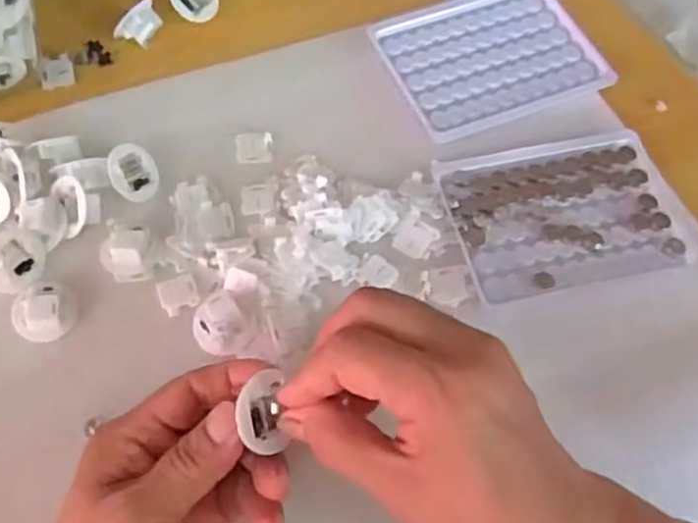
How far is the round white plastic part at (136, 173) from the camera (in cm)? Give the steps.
Opposite edges: (133, 143), (133, 202)
Real span ~ 3.3 cm
Apparent span = 202 - 143 = 59 px
Focal length ~ 730 px
Distance = focal length * real span / apparent span = 730 * 3.3 / 59 = 40.8 cm
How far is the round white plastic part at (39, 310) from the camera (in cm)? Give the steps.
Opposite edges: (10, 313), (77, 313)
Real span ~ 3.4 cm
Apparent span = 77 - 10 = 67 px
Distance = focal length * real span / apparent span = 730 * 3.4 / 67 = 37.0 cm
